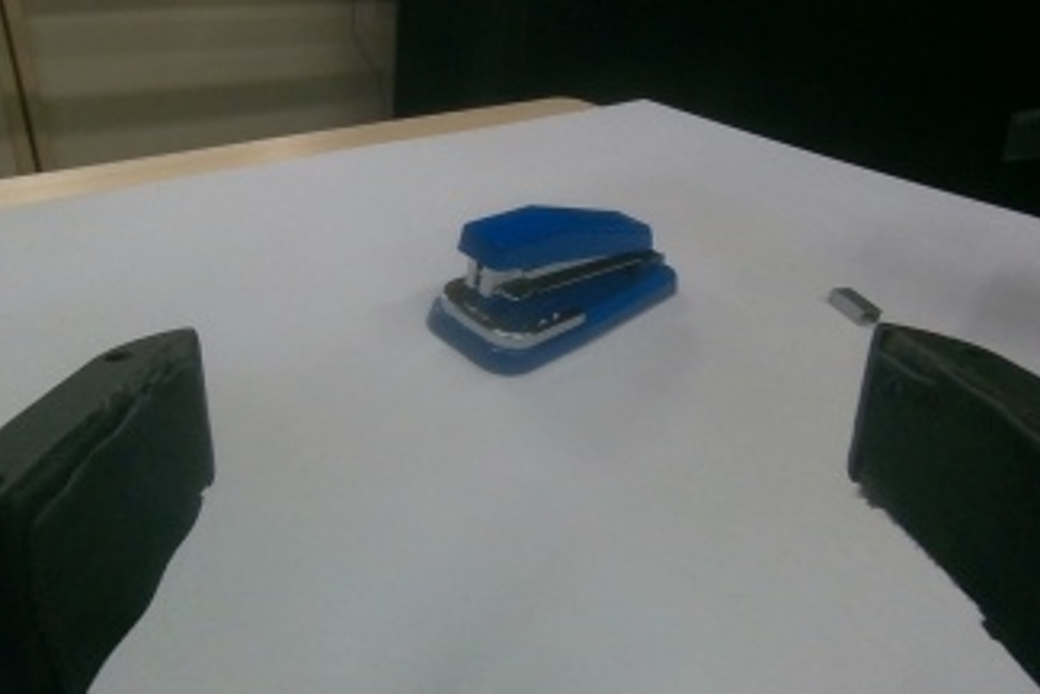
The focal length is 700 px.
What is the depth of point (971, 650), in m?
0.20
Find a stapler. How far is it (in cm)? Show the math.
Location: (568, 273)
Opposite edges: (506, 214), (575, 344)
Span in pixels = sqrt((575 - 506)^2 + (344 - 214)^2) = 147 px
Real span: about 6.5 cm
Depth = focal length * real span / span in pixels = 700 * 6.5 / 147 = 31.0 cm
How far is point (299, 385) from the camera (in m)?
0.27
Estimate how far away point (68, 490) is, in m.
0.06
